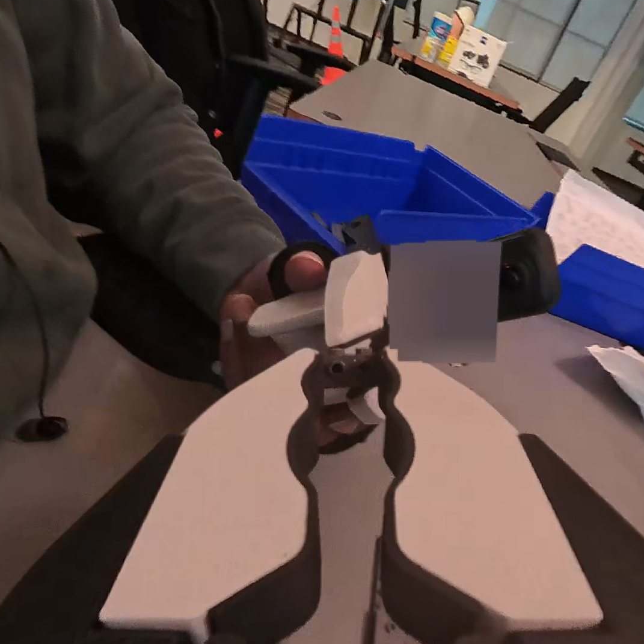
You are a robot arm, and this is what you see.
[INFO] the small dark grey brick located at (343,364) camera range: 0.14 meters
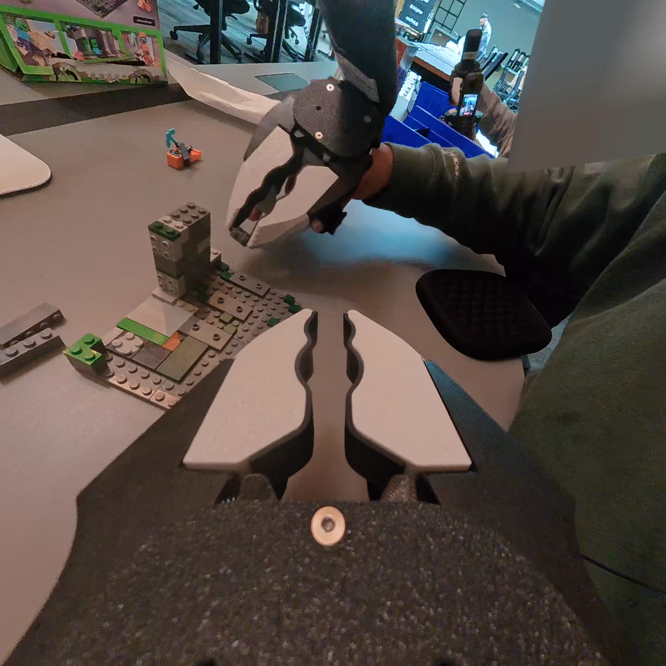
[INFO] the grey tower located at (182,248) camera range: 0.19 meters
